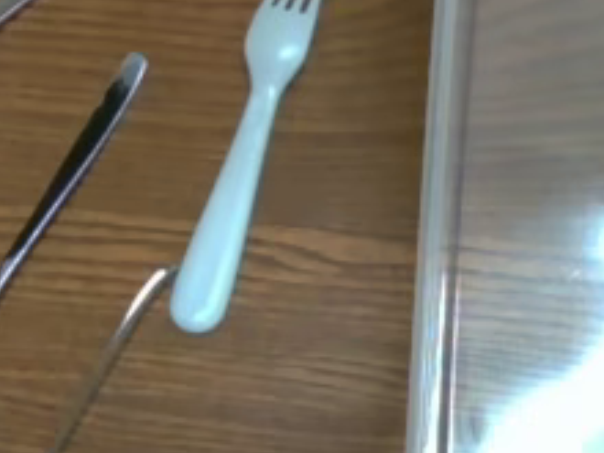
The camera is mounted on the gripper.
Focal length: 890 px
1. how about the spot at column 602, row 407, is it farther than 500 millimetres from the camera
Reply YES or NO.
NO.
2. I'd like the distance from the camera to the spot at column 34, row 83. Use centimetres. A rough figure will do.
40 centimetres.
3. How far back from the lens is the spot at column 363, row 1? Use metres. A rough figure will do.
0.39 metres.
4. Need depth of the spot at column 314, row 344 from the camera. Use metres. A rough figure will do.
0.35 metres.
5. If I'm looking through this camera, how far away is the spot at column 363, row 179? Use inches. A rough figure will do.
14 inches.
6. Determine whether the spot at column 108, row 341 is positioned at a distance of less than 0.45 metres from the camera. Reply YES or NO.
YES.
